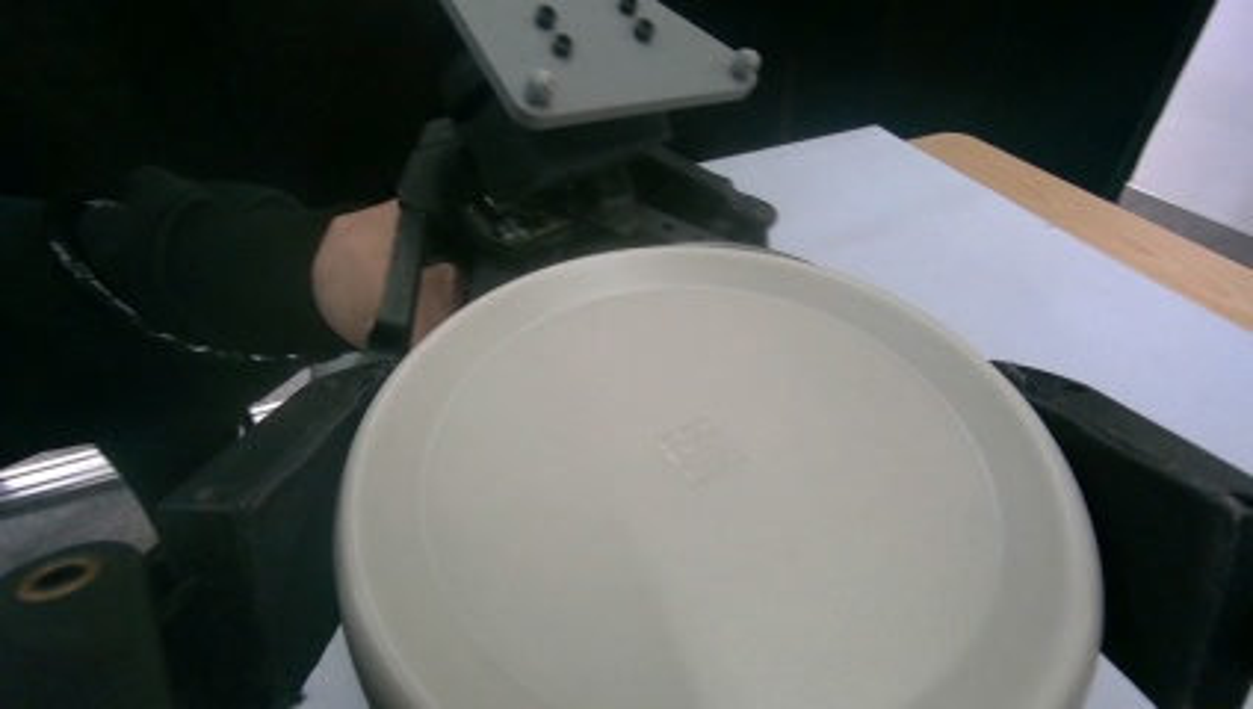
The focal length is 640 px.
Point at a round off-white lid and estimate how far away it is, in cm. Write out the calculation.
Pixel: (710, 497)
Endpoints: (347, 478), (1071, 478)
Size in the image = 1071 - 347 = 724 px
Real size ≈ 7.5 cm
Distance = focal length * real size / size in the image = 640 * 7.5 / 724 = 6.6 cm
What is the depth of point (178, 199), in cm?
23.2
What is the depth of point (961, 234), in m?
0.449
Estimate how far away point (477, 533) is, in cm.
6.4
